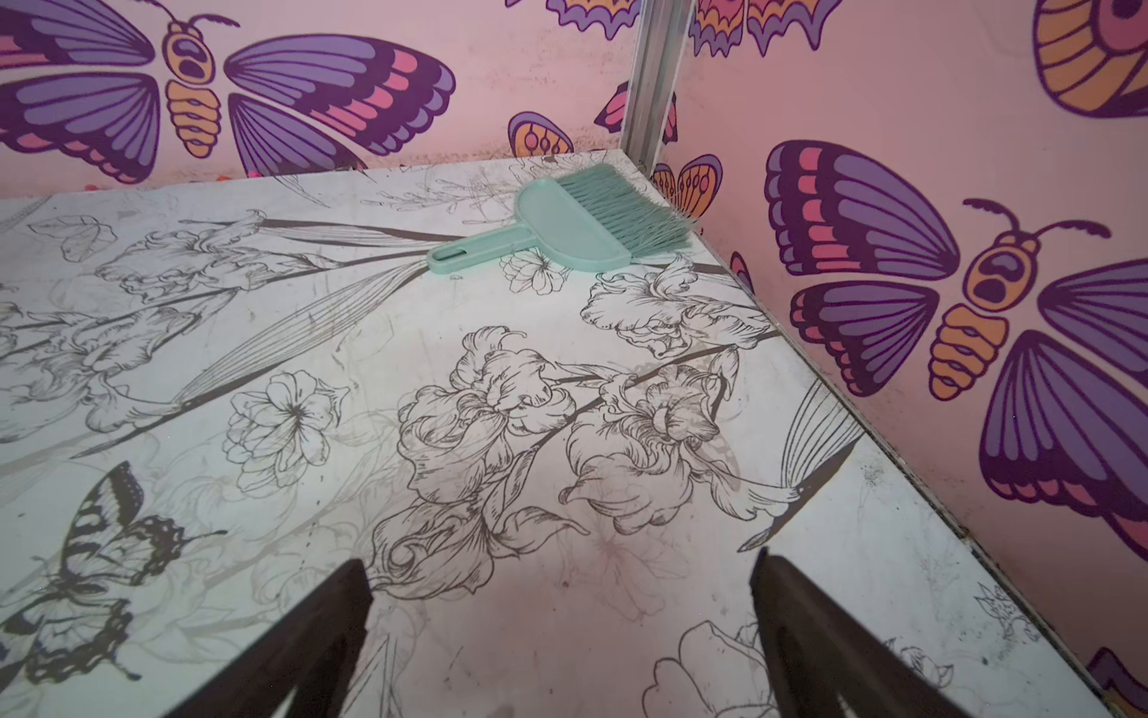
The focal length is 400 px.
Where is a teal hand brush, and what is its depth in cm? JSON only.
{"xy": [583, 215], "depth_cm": 32.3}
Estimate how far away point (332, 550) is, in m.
0.17
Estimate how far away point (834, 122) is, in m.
0.26
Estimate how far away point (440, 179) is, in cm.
35.6
